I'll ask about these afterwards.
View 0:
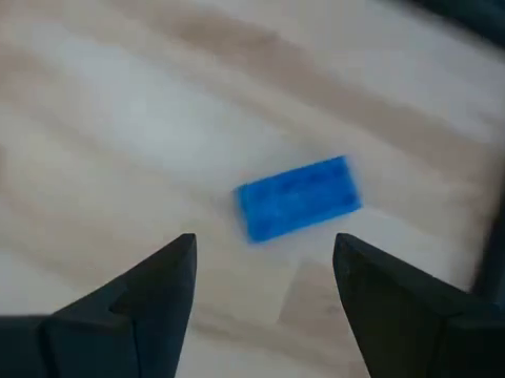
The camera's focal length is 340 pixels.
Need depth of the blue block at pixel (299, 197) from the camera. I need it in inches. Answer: The blue block at pixel (299, 197) sits about 7.4in away.
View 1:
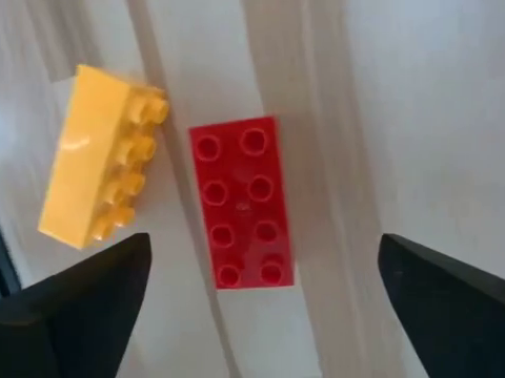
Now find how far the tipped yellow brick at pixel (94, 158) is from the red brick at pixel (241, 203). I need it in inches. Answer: It comes to 2.0in.
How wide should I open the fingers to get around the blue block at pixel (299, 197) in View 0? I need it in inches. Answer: It's about 1.3in across.
